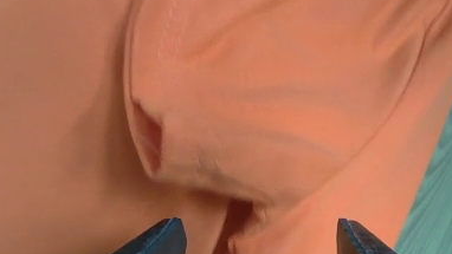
Query: which way to nudge the arm for the orange cloth near (236, 62), left or right
Result: left
Query: Give me the depth of the orange cloth near (236, 62). In inches, please. No need to be exact.
Result: 7 inches
